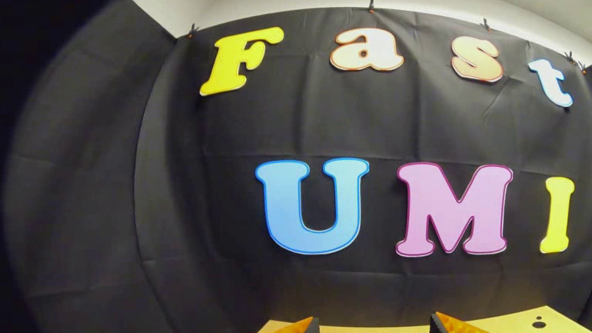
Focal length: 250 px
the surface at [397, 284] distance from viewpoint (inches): 24.0
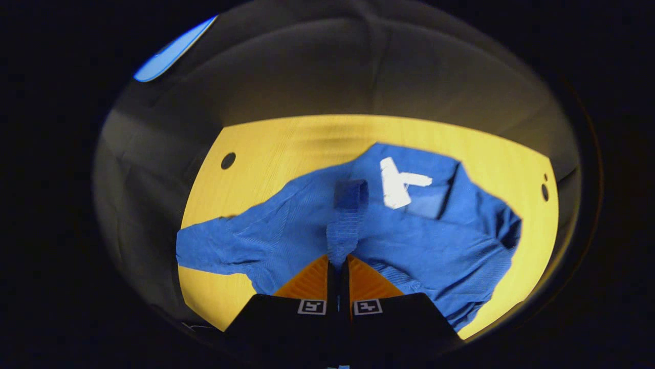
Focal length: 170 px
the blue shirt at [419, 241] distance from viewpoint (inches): 7.6
